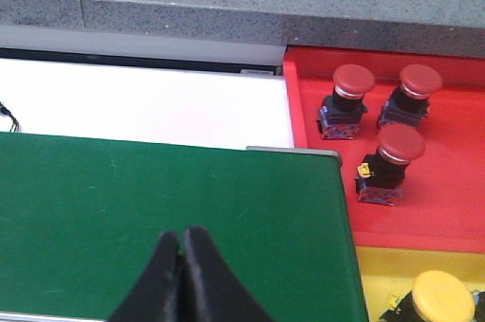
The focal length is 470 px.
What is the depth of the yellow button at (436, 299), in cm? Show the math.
Physical span ≈ 3.8 cm
Edge pixels: (413, 299), (473, 299)
Span in the image = 473 − 413 = 60 px
Distance = focal length × physical span / span in the image = 470 × 3.8 / 60 = 29.8 cm
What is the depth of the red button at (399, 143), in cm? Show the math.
Physical span ≈ 3.5 cm
Edge pixels: (380, 143), (424, 143)
Span in the image = 424 − 380 = 44 px
Distance = focal length × physical span / span in the image = 470 × 3.5 / 44 = 37.4 cm
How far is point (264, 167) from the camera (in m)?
0.376
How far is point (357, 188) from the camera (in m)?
0.443
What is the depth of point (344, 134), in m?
0.480
